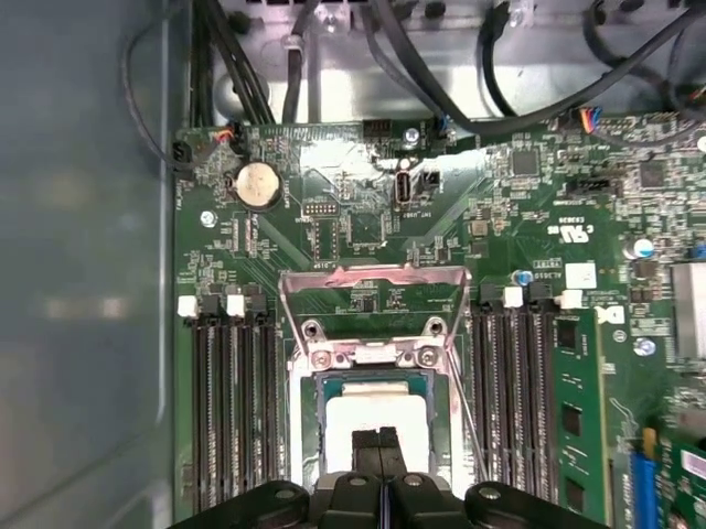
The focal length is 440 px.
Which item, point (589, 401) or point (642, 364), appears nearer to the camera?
point (589, 401)

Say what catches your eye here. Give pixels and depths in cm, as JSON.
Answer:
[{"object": "green motherboard", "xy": [364, 220], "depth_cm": 20.1}, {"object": "small square silvery-beige cpu", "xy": [353, 409], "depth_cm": 18.6}, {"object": "thin silvery cpu cover", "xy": [376, 274], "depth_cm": 19.7}]

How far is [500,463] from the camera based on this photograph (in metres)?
0.19

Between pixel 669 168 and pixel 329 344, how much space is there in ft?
0.57

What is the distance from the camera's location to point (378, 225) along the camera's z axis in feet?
0.66

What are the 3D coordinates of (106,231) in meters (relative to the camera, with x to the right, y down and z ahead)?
(-0.086, -0.013, 0.152)

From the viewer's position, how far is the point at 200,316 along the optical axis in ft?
0.62

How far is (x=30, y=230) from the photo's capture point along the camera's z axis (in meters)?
0.12

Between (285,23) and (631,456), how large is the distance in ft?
0.86

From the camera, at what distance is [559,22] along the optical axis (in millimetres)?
219

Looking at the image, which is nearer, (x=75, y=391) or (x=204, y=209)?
(x=75, y=391)

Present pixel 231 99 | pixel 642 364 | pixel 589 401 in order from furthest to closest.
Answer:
pixel 231 99 > pixel 642 364 > pixel 589 401

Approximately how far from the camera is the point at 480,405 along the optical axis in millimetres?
191

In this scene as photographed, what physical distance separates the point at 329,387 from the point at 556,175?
0.461ft

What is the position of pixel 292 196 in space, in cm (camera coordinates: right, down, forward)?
(-2.7, -3.3, 20.2)

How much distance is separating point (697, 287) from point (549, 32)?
0.460ft

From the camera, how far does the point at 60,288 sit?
12.8 cm

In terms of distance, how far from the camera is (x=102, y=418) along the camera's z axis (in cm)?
14.7
